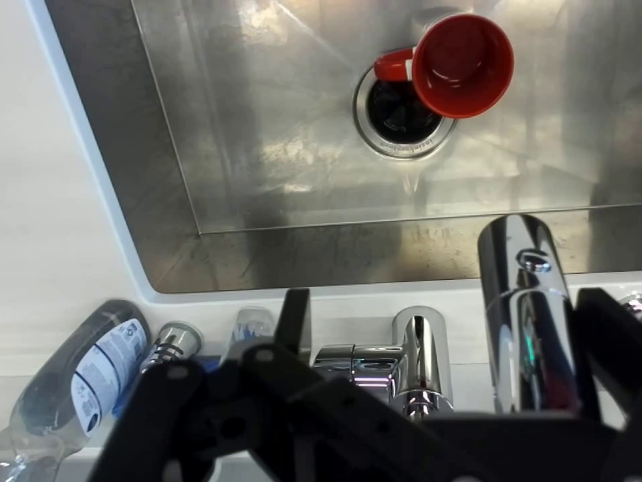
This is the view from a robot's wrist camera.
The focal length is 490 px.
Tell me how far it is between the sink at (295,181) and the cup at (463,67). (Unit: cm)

23.8

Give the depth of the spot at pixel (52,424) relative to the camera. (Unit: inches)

15.5

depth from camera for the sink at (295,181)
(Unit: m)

0.618

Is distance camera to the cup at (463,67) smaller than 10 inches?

no

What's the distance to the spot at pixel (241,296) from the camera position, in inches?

19.9

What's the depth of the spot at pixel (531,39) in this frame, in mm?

506

